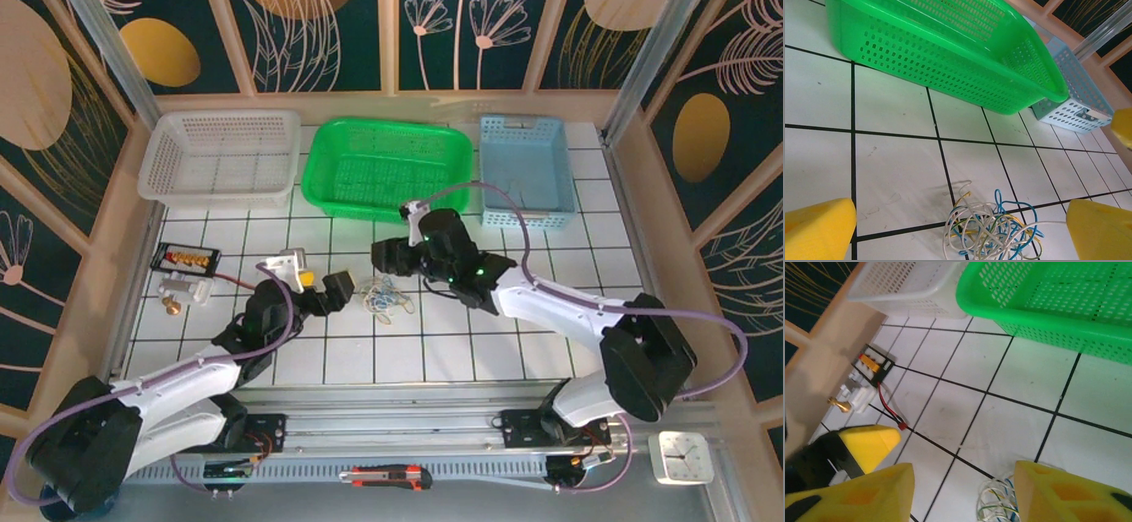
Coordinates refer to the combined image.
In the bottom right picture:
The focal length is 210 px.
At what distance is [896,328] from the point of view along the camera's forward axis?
53.4 cm

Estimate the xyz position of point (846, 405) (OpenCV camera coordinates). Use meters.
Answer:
(-0.253, 0.025, 0.484)

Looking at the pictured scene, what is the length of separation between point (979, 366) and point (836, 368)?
0.460m

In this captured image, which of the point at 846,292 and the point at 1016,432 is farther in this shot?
the point at 846,292

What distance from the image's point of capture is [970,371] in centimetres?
34.6

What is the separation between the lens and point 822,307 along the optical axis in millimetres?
543

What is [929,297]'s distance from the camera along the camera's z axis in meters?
0.319

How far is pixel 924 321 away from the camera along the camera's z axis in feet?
1.568

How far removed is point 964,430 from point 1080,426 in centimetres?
14.5

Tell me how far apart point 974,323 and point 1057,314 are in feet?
0.469

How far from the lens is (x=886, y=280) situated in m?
0.561

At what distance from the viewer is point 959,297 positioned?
0.279 meters

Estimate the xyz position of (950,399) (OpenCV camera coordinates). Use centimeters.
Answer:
(-1.2, 0.8, 34.4)

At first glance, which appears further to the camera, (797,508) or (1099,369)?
(1099,369)

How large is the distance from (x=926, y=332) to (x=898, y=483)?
0.420 meters

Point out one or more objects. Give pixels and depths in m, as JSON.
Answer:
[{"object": "red-tipped lead", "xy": [900, 425], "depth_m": 0.366}]

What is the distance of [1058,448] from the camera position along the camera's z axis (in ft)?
0.764

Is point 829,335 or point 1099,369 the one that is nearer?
point 1099,369
